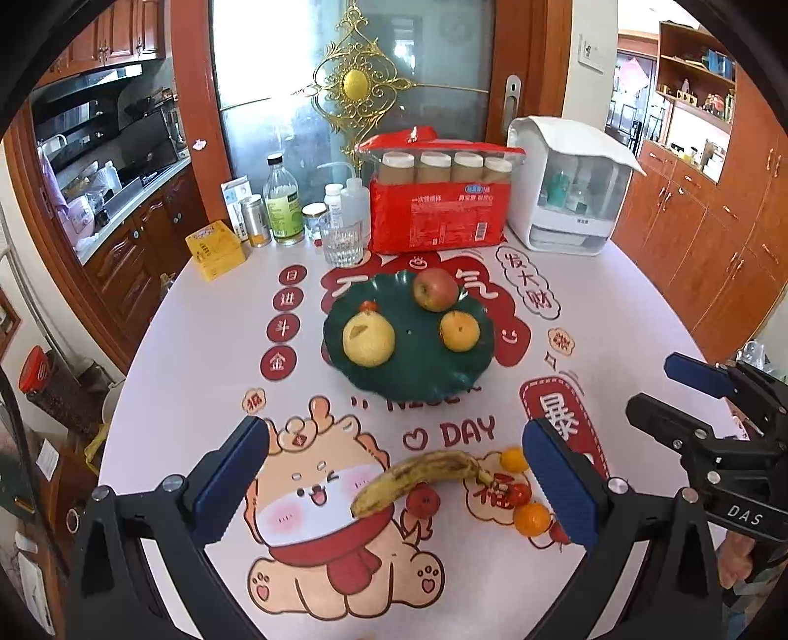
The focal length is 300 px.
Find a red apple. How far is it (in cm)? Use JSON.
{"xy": [436, 292], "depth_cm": 43.0}
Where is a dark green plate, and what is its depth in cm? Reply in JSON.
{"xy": [422, 369], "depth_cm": 39.5}
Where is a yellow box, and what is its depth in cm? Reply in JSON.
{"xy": [217, 252], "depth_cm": 52.7}
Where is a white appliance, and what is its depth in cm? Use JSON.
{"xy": [570, 185], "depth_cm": 49.4}
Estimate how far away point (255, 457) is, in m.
0.095
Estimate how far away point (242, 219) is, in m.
0.595
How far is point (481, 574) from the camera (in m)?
0.229
